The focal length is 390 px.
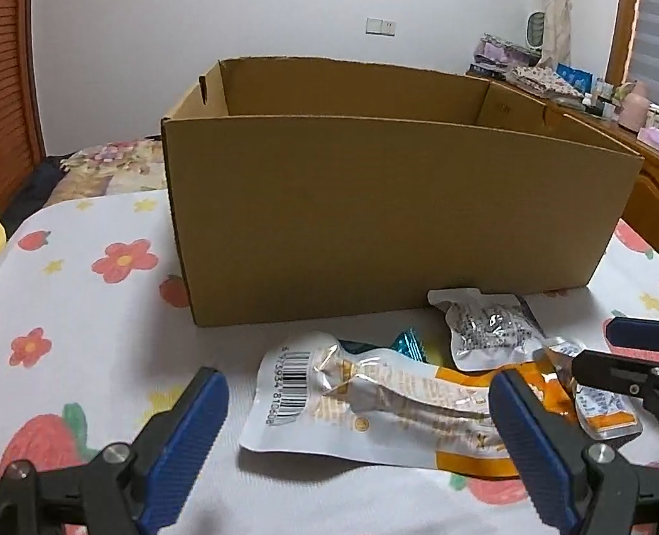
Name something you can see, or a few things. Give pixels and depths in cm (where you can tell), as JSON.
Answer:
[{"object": "open cardboard box", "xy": [396, 205], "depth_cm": 18.8}, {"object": "small teal wrapper", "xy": [411, 345], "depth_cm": 19.8}, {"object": "orange band", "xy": [612, 419]}, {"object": "silver-grey pouch", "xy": [490, 331], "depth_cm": 20.5}, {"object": "long white-and-orange pouch", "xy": [383, 406], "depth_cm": 16.0}]

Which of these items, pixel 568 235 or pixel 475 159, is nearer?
pixel 475 159

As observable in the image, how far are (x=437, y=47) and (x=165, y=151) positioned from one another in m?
2.238

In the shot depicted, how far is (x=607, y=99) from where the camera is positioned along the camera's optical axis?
1378 millimetres

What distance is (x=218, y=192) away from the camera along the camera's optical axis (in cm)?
16.7

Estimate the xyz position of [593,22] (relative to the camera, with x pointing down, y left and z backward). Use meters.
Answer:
(-1.309, -1.359, -1.367)

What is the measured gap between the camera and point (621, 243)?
1.130ft

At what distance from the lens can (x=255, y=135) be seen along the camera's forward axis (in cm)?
15.3

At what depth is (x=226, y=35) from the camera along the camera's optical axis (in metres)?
1.640

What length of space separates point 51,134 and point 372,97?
212.8cm

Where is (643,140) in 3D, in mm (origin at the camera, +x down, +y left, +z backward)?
(-504, -1213, -1076)

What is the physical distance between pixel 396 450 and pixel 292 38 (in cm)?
203.0

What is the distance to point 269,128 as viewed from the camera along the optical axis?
152mm

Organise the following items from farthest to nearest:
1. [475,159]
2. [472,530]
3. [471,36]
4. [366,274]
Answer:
[471,36] > [366,274] > [475,159] > [472,530]

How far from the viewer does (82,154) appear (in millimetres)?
1037

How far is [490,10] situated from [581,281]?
2.298 m

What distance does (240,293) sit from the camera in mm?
207

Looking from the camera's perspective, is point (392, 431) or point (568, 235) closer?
point (392, 431)
